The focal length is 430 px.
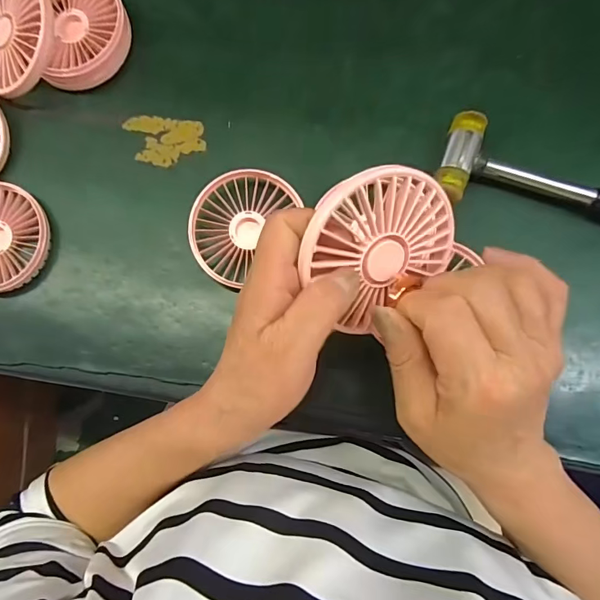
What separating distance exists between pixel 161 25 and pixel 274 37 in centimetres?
9.8

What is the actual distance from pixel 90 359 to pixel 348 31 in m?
0.33

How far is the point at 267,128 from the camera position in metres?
0.36

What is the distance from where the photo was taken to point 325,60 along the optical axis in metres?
0.37

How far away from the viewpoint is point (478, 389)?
194mm

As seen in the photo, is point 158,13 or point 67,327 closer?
point 67,327

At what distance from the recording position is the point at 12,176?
0.35 meters

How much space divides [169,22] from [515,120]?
291 mm

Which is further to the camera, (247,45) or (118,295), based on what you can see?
(247,45)

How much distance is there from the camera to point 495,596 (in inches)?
8.29

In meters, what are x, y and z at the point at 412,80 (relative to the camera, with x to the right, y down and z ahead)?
(0.086, -0.169, 0.370)

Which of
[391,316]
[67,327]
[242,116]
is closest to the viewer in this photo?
[391,316]

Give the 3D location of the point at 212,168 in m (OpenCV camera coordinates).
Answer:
(-0.073, -0.105, 0.358)

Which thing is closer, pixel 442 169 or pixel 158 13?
pixel 442 169

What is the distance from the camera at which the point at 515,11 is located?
0.38m

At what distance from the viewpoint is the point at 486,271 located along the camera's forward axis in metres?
0.21

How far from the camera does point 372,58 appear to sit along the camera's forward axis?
0.37 metres

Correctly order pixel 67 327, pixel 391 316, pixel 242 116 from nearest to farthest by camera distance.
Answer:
1. pixel 391 316
2. pixel 67 327
3. pixel 242 116

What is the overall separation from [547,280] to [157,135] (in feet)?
0.99

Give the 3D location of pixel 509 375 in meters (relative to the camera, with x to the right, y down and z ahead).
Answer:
(0.090, 0.034, 0.194)

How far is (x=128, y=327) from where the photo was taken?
1.078 feet

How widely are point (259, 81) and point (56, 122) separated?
0.18m

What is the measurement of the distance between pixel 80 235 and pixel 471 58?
13.35 inches
